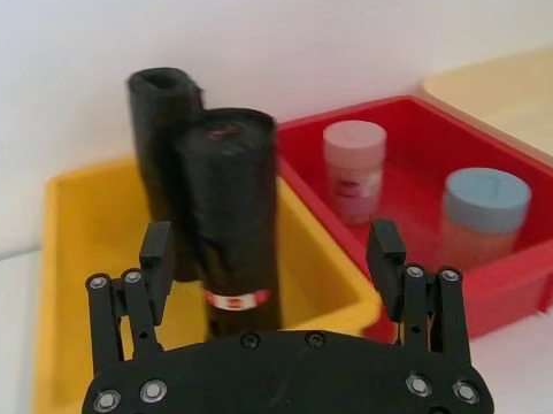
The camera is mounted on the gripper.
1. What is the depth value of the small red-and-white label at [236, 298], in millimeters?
Estimated at 244 mm.
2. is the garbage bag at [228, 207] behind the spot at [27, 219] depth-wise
Nope.
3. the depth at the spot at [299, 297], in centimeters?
33.9 cm or so.
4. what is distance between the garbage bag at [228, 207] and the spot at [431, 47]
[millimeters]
It's about 379 mm.
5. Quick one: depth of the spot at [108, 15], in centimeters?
That's 33.3 cm.
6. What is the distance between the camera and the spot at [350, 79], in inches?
Around 18.2 in.
